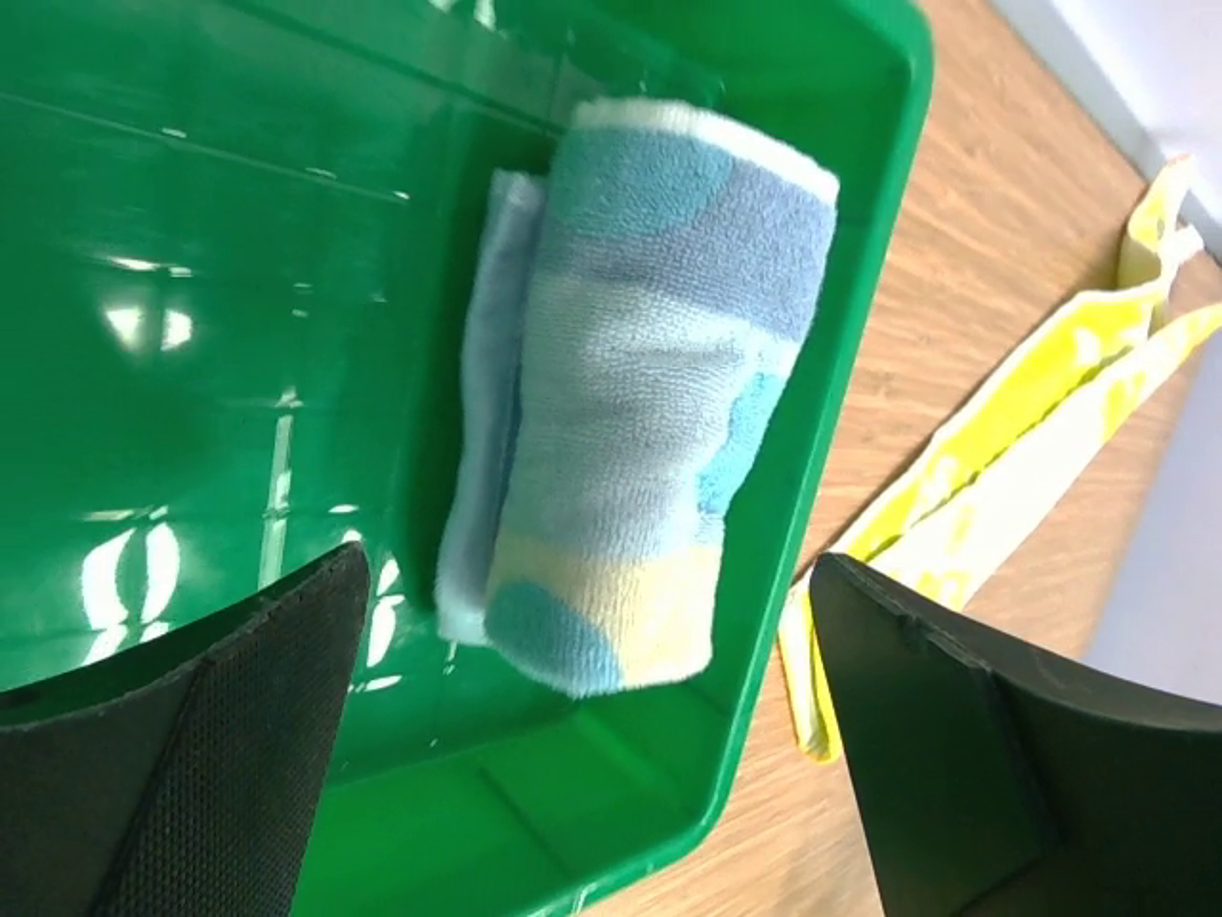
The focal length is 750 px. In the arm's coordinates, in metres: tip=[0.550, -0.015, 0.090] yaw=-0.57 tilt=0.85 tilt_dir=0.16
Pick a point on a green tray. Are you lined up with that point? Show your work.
Green tray: pixel (243, 180)
Going straight down, the gripper lands at: (519, 512)
Gap right in the image ≈ -0.037 m
Gap up in the image ≈ 0.070 m
Image right, in the arm's axes = (cos(yaw), sin(yaw)) = (cos(-0.57), sin(-0.57)) = (0.842, -0.540)
Image up, in the arm's axes = (-sin(yaw), cos(yaw)) = (0.540, 0.842)
Move = gap right × image right + gap up × image up = -0.037 × (0.842, -0.540) + 0.070 × (0.540, 0.842) = (0.007, 0.079) m
New position = tip + move = (0.550, -0.015) + (0.007, 0.079) = (0.557, 0.064) m
Distance to move = √(0.007² + 0.079²) = 0.079 m
Lined up (within 0.02 m)? 0.079 ≥ 0.02, so no
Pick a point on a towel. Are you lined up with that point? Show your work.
Towel: pixel (684, 239)
Going straight down, the gripper lands at: (519, 512)
Gap right in the image ≈ 0.033 m
Gap up in the image ≈ 0.058 m
Image right, in the arm's axes = (cos(yaw), sin(yaw)) = (cos(-0.57), sin(-0.57)) = (0.842, -0.540)
Image up, in the arm's axes = (-sin(yaw), cos(yaw)) = (0.540, 0.842)
Move = gap right × image right + gap up × image up = 0.033 × (0.842, -0.540) + 0.058 × (0.540, 0.842) = (0.059, 0.031) m
New position = tip + move = (0.550, -0.015) + (0.059, 0.031) = (0.609, 0.016) m
Distance to move = √(0.059² + 0.031²) = 0.067 m
Lined up (within 0.02 m)? 0.067 ≥ 0.02, so no
